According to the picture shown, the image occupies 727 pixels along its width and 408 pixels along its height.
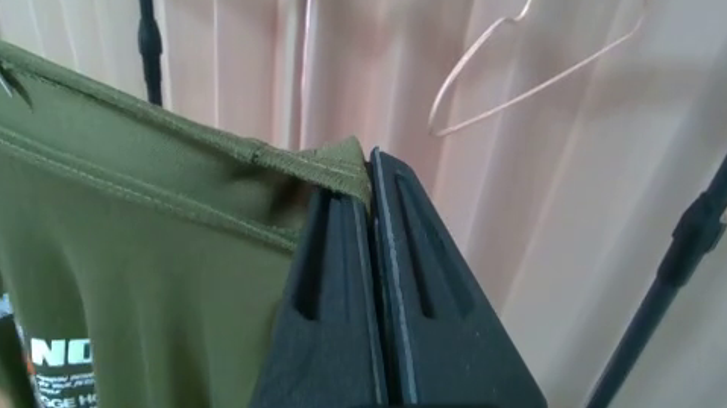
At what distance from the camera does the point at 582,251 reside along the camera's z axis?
0.872 meters

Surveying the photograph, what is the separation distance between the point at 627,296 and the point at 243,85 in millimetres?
788

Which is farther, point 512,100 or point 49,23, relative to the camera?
point 49,23

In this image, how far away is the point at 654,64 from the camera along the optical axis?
0.692 m

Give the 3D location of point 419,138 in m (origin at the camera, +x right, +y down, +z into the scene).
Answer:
(0.097, -0.114, 0.865)

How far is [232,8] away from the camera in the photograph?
84.5 cm

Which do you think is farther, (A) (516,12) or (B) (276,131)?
(B) (276,131)

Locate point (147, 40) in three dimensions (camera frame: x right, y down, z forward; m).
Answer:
(-0.300, -0.229, 0.660)

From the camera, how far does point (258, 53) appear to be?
0.907 metres

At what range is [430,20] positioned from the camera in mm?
754

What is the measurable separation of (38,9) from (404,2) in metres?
0.876

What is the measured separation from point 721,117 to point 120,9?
3.474ft

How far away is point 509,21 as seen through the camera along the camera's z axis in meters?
0.709

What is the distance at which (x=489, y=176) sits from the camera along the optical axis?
2.840ft

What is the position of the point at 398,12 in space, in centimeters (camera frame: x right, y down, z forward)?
(5.5, -30.0, 76.9)

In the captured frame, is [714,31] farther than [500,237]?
No

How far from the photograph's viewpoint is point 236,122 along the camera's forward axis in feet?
3.248

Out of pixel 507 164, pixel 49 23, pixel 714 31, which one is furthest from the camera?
pixel 49 23

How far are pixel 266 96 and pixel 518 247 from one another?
55.5cm

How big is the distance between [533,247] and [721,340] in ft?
1.091

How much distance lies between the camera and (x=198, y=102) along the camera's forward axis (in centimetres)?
101.9

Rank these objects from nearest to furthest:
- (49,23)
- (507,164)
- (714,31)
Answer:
1. (714,31)
2. (507,164)
3. (49,23)

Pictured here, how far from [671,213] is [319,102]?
0.592m
